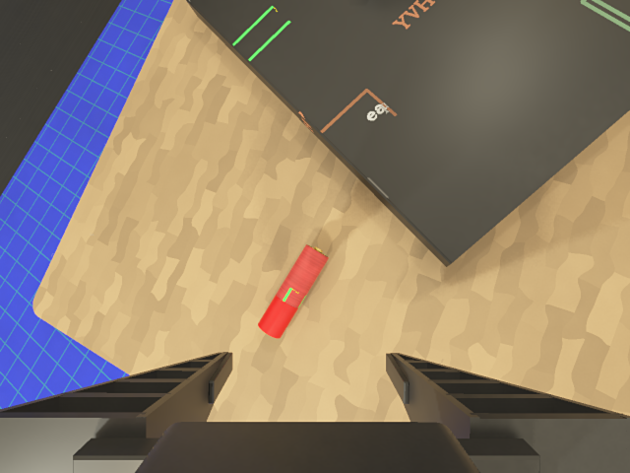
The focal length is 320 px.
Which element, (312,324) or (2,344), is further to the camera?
(2,344)

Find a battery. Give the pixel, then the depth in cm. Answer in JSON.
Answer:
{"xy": [292, 292], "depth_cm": 16.5}

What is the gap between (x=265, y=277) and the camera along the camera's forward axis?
185 millimetres

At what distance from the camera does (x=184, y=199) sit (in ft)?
0.684

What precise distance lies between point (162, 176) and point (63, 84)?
1.367 ft

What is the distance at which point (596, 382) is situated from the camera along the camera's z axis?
138 millimetres

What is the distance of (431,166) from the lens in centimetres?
15.8

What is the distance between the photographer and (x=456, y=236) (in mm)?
149

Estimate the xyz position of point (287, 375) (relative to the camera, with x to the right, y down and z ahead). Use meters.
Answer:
(-0.014, 0.074, 0.171)

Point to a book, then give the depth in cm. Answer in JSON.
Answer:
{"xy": [440, 94], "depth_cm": 16.3}

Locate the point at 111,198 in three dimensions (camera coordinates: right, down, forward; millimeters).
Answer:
(-142, -26, 224)

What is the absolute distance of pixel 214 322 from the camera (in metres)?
0.188

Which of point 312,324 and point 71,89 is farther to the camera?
point 71,89

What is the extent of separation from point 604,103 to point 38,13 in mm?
604

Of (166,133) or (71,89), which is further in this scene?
(71,89)

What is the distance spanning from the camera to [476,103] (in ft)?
0.518

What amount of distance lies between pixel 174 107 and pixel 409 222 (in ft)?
0.591

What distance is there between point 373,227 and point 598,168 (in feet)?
0.356

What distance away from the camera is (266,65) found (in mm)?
193
